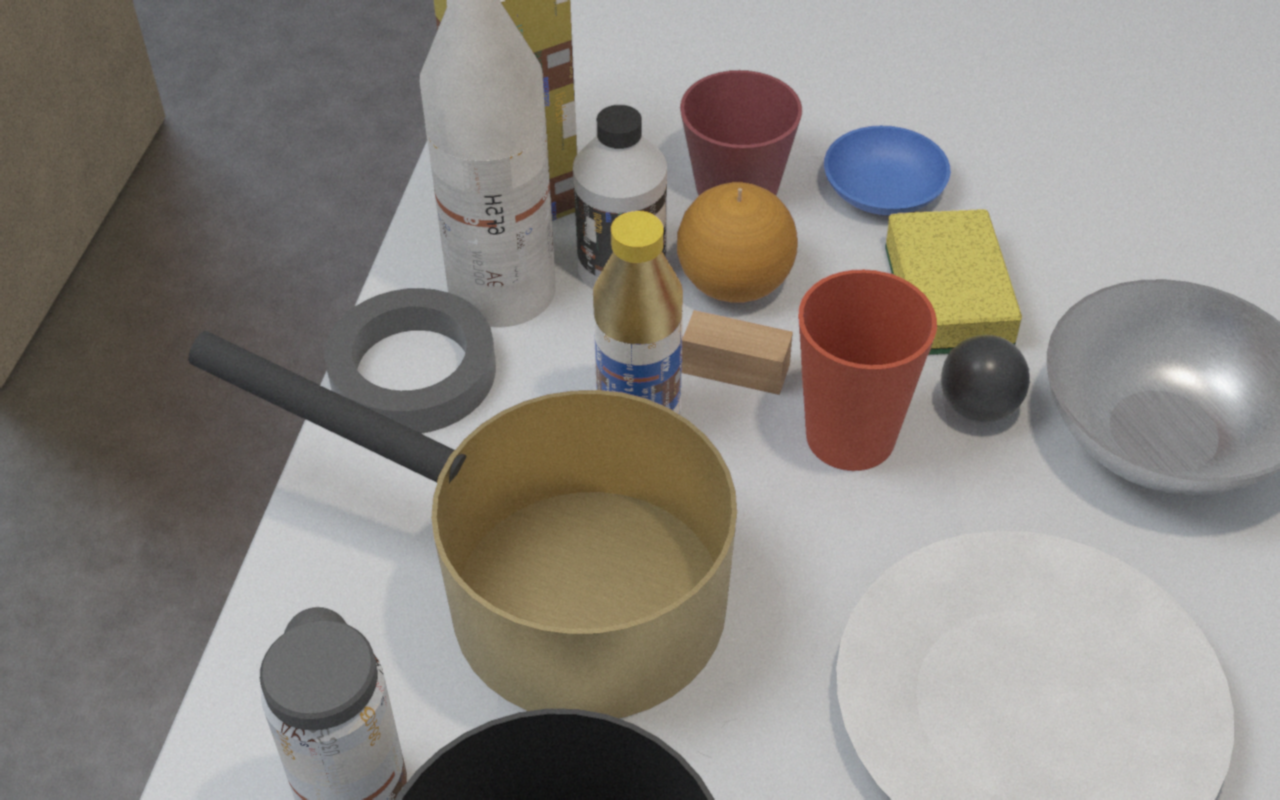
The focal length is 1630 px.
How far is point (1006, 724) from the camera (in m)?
0.918
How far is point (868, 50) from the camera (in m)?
1.331
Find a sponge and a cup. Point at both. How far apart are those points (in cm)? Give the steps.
Sponge: at (956, 273), depth ≈ 111.4 cm
Cup: at (863, 333), depth ≈ 103.6 cm
Offset in the image plane ≈ 8.6 cm
Depth offset = 111.4 − 103.6 = 7.8 cm
Total distance = √(offset in the image plane² + depth offset²) = √(8.6² + 7.8²) = 11.6 cm
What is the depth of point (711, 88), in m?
1.194
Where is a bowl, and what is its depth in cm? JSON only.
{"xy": [1171, 385], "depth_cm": 108.3}
